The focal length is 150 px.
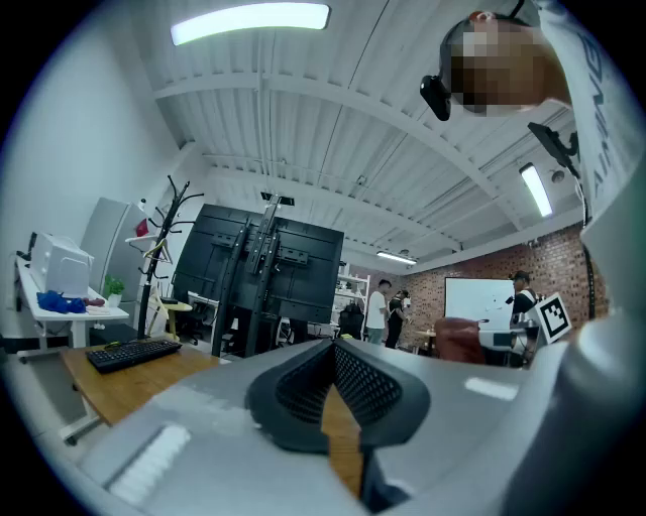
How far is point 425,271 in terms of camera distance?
373.7cm

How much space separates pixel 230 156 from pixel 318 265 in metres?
2.364

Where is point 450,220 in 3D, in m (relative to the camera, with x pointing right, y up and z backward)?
(2.326, 0.771, -2.309)

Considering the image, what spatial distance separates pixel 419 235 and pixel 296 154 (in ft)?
8.968

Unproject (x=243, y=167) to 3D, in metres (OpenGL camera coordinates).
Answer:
(-1.368, 1.574, -2.128)

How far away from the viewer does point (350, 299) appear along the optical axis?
3802 mm

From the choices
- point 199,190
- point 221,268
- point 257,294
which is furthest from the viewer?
point 199,190

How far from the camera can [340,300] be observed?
375.8cm

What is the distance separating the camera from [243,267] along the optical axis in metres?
0.922

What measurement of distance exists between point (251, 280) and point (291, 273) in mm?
258

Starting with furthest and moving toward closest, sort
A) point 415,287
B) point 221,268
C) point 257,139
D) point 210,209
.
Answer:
point 415,287
point 257,139
point 210,209
point 221,268

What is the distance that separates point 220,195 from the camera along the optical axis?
277.8 centimetres

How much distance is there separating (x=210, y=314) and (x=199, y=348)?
3.149ft

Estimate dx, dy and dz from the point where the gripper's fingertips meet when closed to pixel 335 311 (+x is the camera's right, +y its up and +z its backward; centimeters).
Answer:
(22.8, -113.5, -334.5)

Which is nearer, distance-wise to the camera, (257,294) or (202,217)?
(257,294)

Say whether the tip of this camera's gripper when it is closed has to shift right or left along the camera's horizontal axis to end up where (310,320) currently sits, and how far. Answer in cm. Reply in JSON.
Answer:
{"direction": "left", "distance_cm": 10.2}

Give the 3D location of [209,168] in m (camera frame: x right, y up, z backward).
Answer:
(-2.089, 1.675, -2.091)

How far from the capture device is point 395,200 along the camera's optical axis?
2.275m

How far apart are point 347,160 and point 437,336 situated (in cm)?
213.7

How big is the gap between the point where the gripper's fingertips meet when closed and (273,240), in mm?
872

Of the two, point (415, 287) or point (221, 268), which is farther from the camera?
point (415, 287)

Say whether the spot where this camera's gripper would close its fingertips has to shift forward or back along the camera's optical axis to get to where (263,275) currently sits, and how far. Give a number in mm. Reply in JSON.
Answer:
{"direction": "forward", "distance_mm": 720}

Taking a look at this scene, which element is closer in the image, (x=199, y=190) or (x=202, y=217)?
(x=202, y=217)

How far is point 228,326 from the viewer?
178.2 cm

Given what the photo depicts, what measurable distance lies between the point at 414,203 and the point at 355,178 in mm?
1068

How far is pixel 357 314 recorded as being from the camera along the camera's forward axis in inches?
118.90

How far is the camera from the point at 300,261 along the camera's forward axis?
93.3cm
